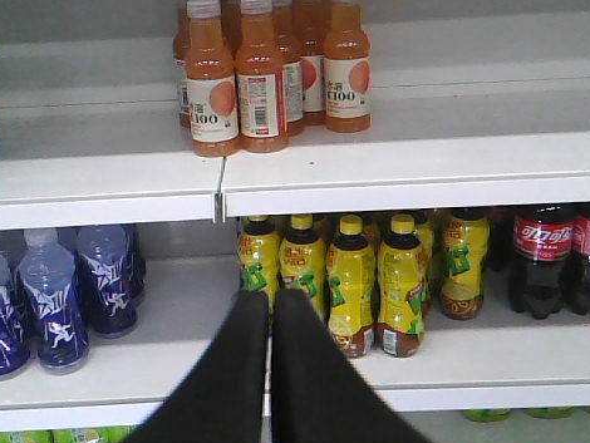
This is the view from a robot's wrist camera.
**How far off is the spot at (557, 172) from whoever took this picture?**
72.7 cm

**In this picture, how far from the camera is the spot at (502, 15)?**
97.4 cm

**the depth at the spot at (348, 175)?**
74.5 cm

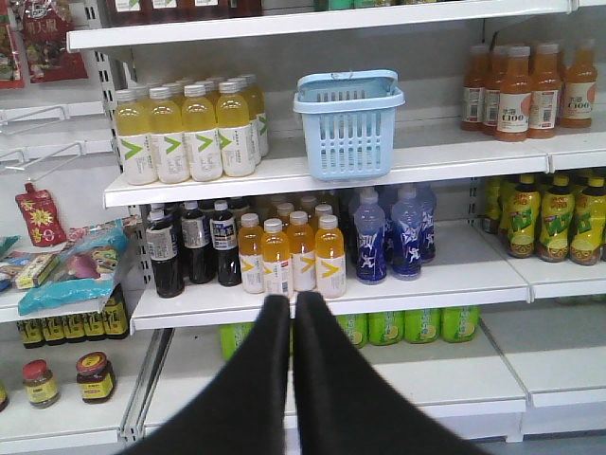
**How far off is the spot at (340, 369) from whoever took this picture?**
8.1 cm

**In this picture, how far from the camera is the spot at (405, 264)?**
108.4 cm

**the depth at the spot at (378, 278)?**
108.5 cm

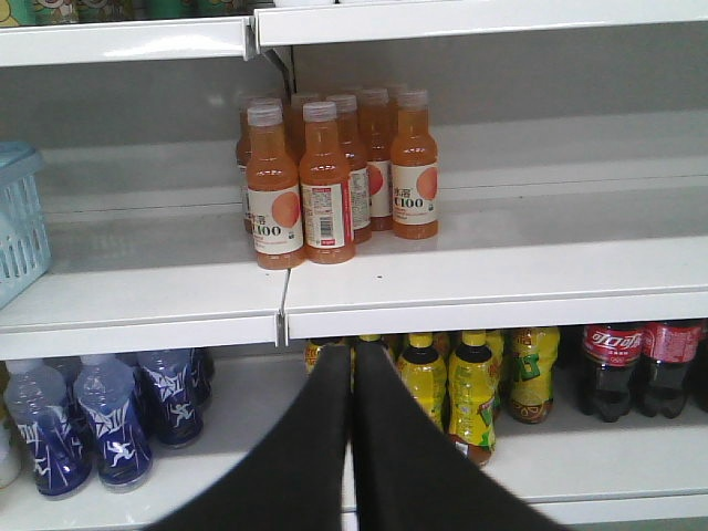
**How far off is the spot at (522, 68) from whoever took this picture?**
83.5 cm

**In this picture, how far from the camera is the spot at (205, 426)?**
87.6 cm

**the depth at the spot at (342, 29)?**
47.4 cm

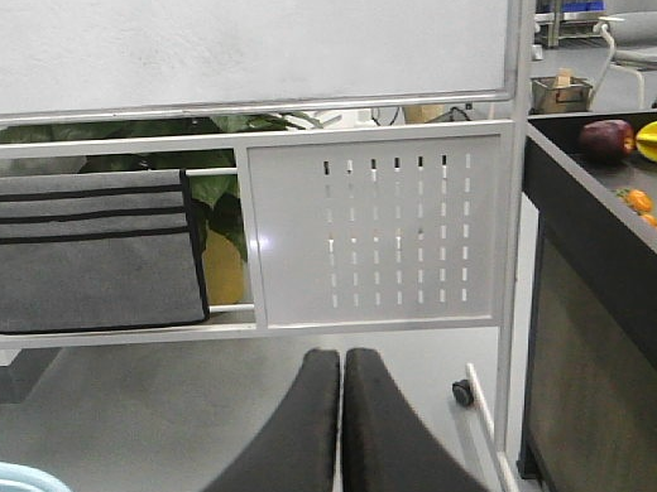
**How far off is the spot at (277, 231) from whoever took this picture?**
109.2 cm

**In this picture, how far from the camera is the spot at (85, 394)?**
169.6 cm

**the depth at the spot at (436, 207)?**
106.6 cm

